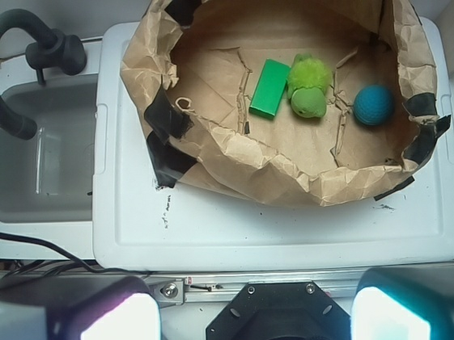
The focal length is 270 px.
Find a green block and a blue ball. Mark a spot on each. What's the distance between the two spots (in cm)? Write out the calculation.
Green block: at (269, 88), depth ≈ 29.1 cm
Blue ball: at (373, 105), depth ≈ 26.5 cm
Offset in the image plane ≈ 10.7 cm
Depth offset = 29.1 - 26.5 = 2.6 cm
Straight-line distance = √(offset in the image plane² + depth offset²) = √(10.7² + 2.6²) = 11.0 cm
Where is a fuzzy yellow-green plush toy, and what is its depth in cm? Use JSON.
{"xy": [307, 85], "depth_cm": 27.3}
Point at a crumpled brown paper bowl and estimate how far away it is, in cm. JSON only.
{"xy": [267, 166], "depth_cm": 18.9}
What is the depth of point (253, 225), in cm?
29.1
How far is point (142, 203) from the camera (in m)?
0.293
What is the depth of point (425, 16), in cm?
31.6
